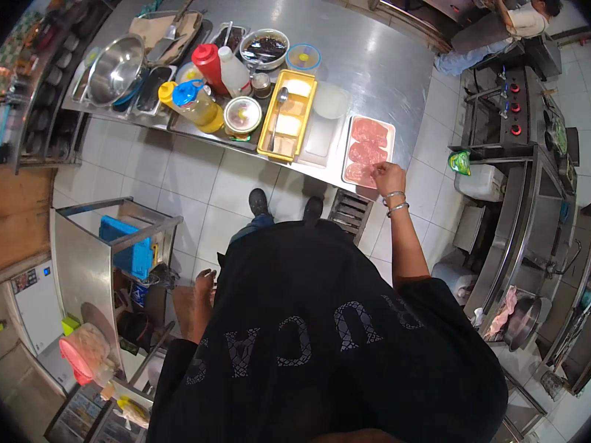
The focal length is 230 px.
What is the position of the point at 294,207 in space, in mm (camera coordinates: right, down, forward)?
(-9, -92, 1448)

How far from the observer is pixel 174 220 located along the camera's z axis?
1.283 m

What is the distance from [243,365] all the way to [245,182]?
1265 mm

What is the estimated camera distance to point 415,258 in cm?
45.4

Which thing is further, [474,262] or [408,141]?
[474,262]

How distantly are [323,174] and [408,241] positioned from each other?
0.315m

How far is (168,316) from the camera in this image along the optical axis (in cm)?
152.4

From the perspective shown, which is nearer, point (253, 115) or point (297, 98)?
point (253, 115)

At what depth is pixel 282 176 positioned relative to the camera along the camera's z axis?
1.394 metres

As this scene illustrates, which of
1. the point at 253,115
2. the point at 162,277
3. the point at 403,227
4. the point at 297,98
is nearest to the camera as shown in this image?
the point at 403,227

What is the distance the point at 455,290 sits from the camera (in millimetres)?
1200

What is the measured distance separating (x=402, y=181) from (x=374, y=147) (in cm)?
17.4

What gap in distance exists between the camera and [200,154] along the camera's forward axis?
132.1cm

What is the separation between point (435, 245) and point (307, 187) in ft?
3.498

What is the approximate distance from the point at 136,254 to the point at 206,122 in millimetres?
944

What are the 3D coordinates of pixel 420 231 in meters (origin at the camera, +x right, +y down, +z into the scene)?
(0.925, 0.076, 1.506)

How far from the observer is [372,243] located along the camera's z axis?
57.27 inches

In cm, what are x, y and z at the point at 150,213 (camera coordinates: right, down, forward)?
(-99.7, -5.6, 133.1)

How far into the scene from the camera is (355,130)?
2.046ft

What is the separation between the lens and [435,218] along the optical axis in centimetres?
147.1

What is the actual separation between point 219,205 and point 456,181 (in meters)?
1.694

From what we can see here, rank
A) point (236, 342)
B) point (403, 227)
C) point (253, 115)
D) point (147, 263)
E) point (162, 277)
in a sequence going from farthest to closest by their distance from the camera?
point (162, 277) → point (147, 263) → point (253, 115) → point (403, 227) → point (236, 342)

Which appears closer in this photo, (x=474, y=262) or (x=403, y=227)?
(x=403, y=227)
